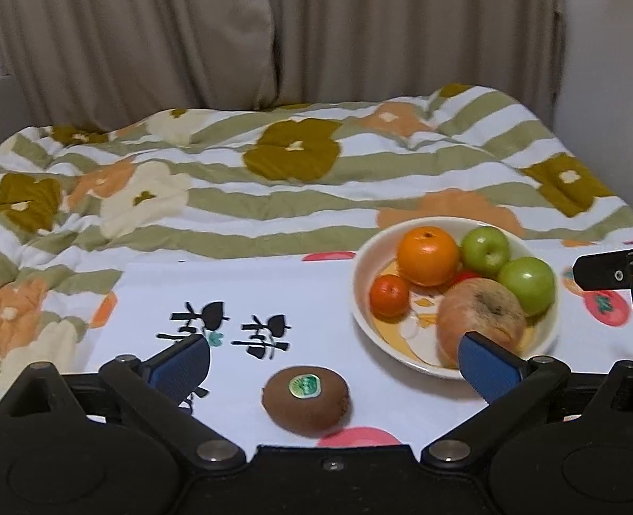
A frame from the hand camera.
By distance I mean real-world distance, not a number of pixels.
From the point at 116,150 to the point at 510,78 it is 146.5 centimeters.
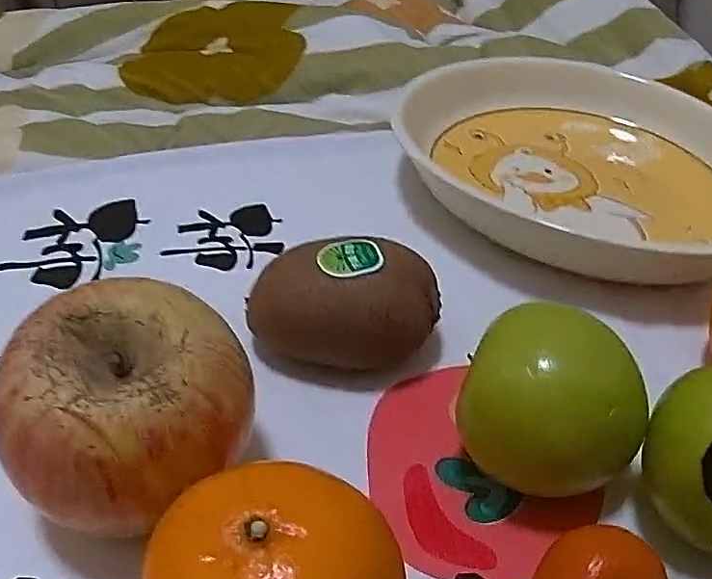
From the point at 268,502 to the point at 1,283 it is 20.9 centimeters.
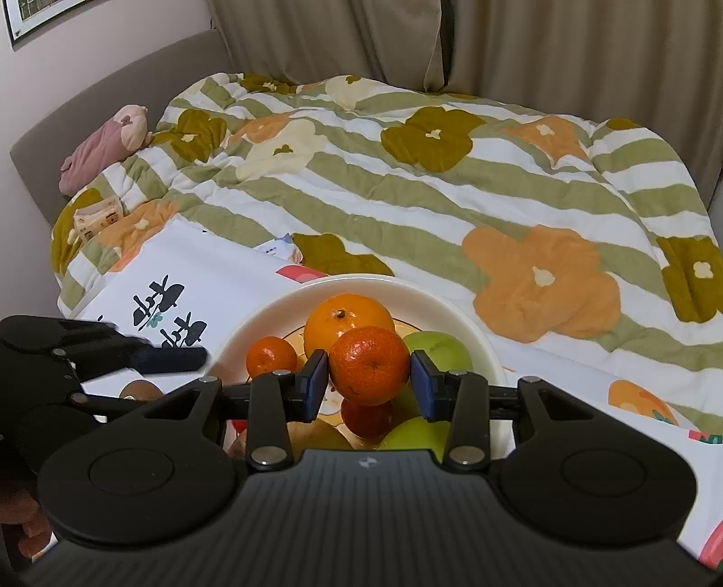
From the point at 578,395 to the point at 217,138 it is 115.8 centimeters.
